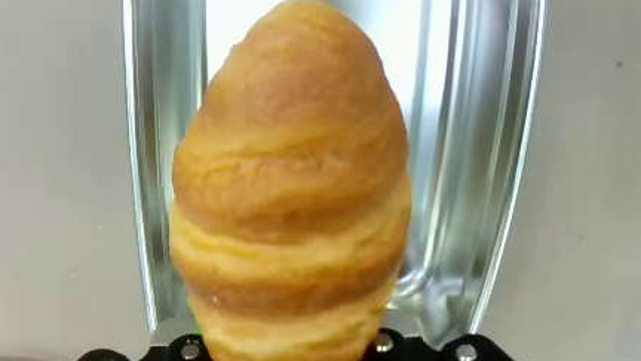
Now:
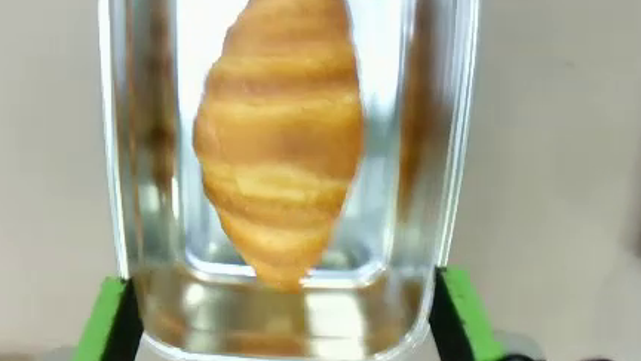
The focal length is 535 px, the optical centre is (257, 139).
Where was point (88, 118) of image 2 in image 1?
[104, 113]
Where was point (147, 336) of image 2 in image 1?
hidden
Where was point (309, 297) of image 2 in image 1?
hidden
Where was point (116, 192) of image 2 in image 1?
[139, 202]
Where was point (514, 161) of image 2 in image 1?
[559, 164]
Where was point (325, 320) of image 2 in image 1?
hidden
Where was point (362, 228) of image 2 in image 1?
hidden
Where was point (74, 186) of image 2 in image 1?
[89, 186]
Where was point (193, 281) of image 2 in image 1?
hidden
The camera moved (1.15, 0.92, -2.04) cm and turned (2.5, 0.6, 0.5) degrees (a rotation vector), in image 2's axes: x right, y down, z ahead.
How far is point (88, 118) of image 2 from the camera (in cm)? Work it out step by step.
Match in image 1: (104, 113)
Lens distortion: small
Corrected for the turn = (104, 113) rotated by (-2.5, -0.6, -0.5) degrees = (98, 138)
Shift in y = 138 - 118 = 20 px
Pixels from centre = 138 - 139 = -1 px
Depth = (focal length * move down - pixels from centre * move ahead) / shift = (535 * 0.92 - (-1) * (-2.04)) / 20 = (492.2 - 2.04) / 20 = 490.16 / 20 = 24.5 cm
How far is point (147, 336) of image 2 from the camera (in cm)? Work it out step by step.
Match in image 1: hidden, so can't triangulate
Depth ~ 21.3 cm
